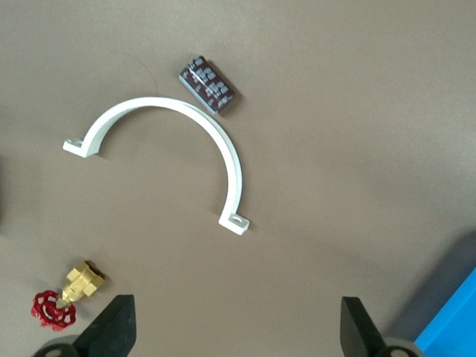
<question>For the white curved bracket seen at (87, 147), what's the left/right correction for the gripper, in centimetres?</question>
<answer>15.8 centimetres left to line up with the white curved bracket seen at (87, 147).</answer>
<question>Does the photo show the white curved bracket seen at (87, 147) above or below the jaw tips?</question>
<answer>In the photo, the white curved bracket seen at (87, 147) is above the jaw tips.</answer>
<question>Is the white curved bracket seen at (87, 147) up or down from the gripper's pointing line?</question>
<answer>In the gripper's frame, the vertical direction toward the white curved bracket seen at (87, 147) is up.</answer>
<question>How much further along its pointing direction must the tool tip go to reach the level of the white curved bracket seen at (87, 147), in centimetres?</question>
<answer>Still 18.4 centimetres.</answer>
